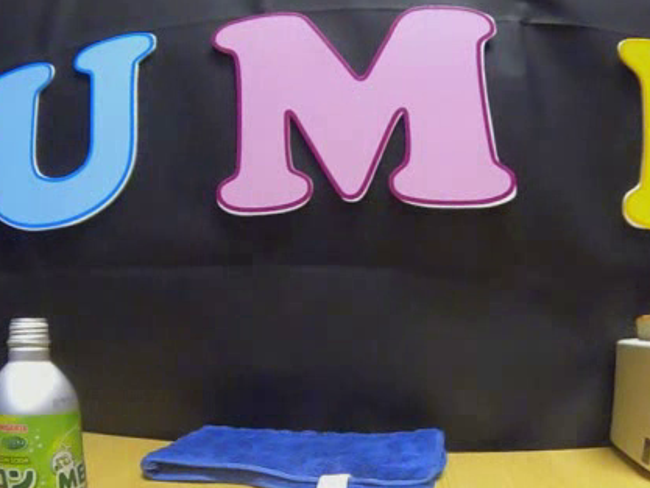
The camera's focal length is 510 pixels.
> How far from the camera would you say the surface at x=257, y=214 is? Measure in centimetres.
65.5 cm
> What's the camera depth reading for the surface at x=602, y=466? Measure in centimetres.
49.7 cm
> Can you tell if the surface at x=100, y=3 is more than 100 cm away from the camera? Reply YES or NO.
NO
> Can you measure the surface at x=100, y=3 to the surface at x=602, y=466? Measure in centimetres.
106.3 cm
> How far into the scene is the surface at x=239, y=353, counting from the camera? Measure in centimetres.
66.7 cm
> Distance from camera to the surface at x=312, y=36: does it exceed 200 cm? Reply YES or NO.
NO
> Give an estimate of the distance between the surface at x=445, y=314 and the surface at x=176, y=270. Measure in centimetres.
36.9 cm
